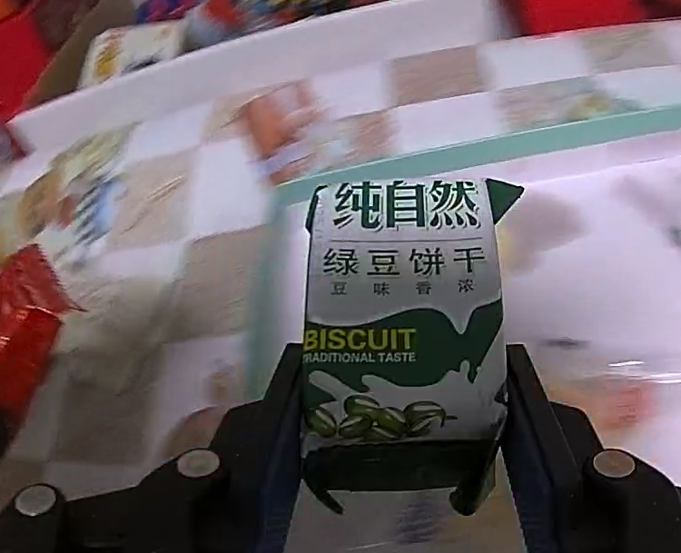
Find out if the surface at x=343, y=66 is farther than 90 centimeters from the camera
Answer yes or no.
no

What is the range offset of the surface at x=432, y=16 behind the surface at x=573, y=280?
approximately 12 centimeters

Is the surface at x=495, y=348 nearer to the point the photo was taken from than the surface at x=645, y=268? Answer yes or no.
yes

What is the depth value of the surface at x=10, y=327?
approximately 14 centimeters

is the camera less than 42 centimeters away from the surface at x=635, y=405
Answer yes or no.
yes

